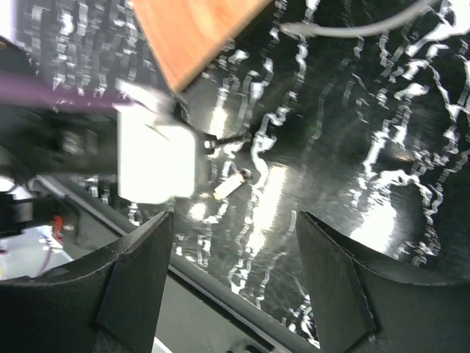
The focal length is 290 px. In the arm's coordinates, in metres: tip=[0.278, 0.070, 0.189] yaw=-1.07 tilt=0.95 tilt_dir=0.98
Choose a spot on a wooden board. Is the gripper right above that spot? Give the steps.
Wooden board: pixel (186, 32)
Where the gripper would land: (329, 189)
Offset right in the image ≈ -0.177 m
Offset up in the image ≈ 0.194 m
Image right, in the arm's axes = (cos(yaw), sin(yaw)) = (cos(-1.07), sin(-1.07)) = (0.480, -0.877)
Image up, in the arm's axes = (-sin(yaw), cos(yaw)) = (0.877, 0.480)
Move = offset right * image right + offset up * image up = -0.177 * (0.480, -0.877) + 0.194 * (0.877, 0.480) = (0.085, 0.248) m
New position = tip + move = (0.278, 0.070) + (0.085, 0.248) = (0.363, 0.318) m
Length of the move = sqrt(0.085^2 + 0.248^2) = 0.262 m
Lined up (within 0.02 m)? 0.262 >= 0.02, so no
